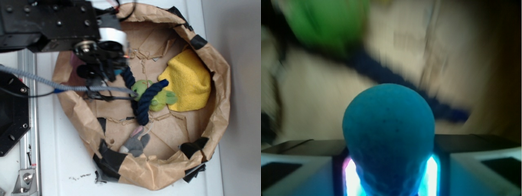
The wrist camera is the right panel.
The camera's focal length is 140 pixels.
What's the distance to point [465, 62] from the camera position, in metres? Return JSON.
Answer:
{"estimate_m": 0.110}
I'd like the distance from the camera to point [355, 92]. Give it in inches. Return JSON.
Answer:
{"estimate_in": 4.3}
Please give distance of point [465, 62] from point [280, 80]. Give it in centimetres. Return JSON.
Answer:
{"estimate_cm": 15.4}
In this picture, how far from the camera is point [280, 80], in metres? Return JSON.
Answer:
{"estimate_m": 0.104}
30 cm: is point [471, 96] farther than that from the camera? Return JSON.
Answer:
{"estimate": false}
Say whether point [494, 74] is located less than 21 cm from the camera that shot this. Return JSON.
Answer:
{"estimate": true}
